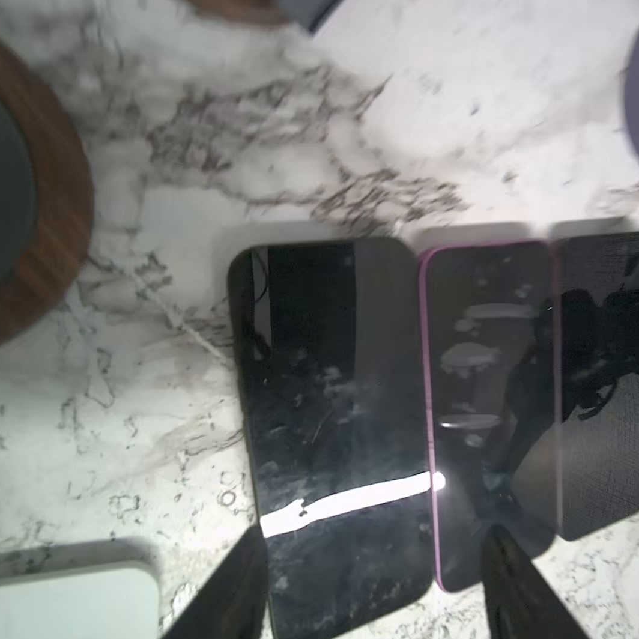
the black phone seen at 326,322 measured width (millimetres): 71
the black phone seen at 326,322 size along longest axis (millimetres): 147
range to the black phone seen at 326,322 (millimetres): 149
